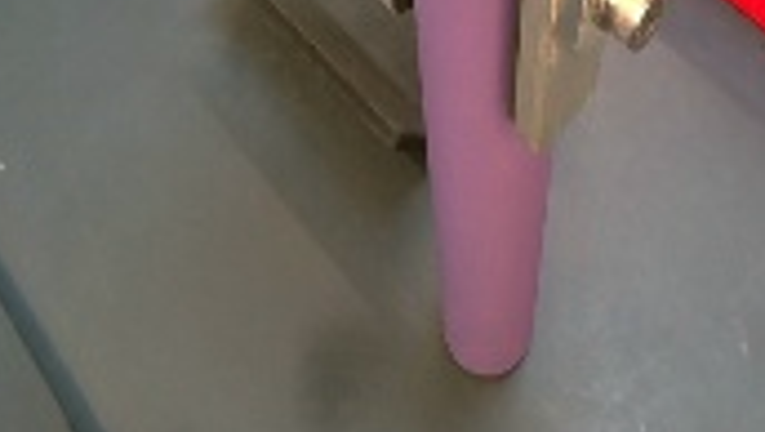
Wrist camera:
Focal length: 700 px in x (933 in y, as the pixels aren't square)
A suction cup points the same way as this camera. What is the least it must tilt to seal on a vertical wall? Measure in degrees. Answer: Approx. 61°
